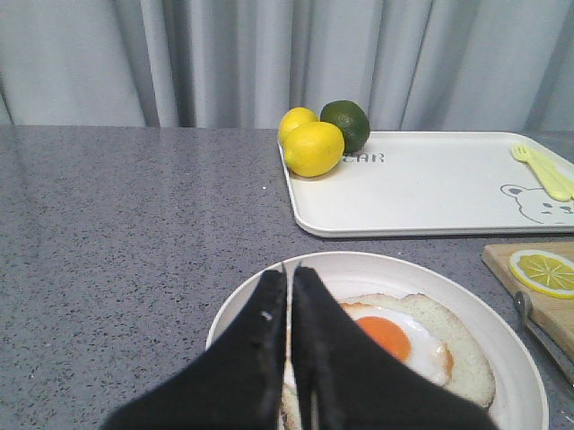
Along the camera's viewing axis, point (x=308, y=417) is 8.4 cm out.
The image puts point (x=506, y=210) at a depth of 48.1 cm.
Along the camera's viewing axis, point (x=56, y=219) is 43.6 cm out.
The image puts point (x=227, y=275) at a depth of 37.0 cm.
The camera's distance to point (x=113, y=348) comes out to 29.8 cm.
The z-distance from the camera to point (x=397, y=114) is 70.8 cm.
